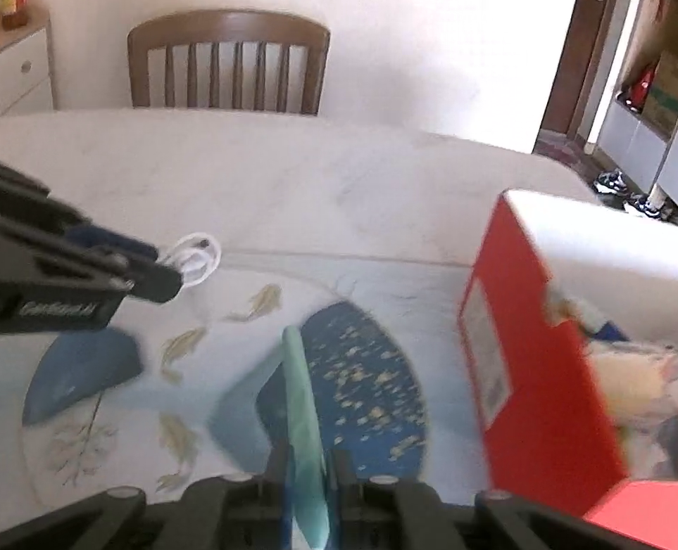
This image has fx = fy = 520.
I'd like the distance from the camera to the spot at pixel column 648, row 145. (Unit: centimeters)
About 234 centimeters
I'd like the distance from the camera to the spot at pixel column 478, row 4. (Unit: centimeters)
About 112 centimeters
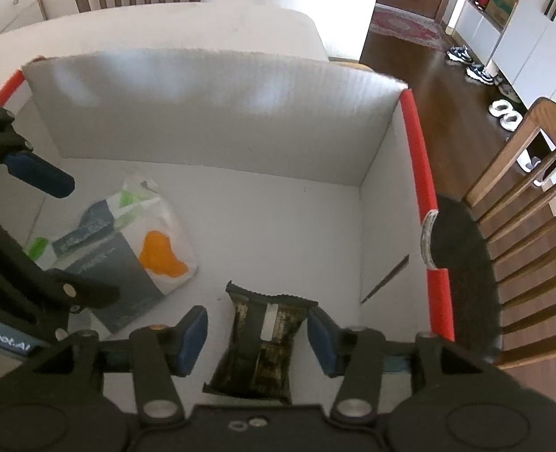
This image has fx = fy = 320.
I'd like the distance from the camera to the spot at pixel column 531, row 194. (Unit: centimeters)
About 130 centimeters
I'd like the distance from the camera to the spot at pixel column 430, row 66. (Unit: centimeters)
About 181 centimeters
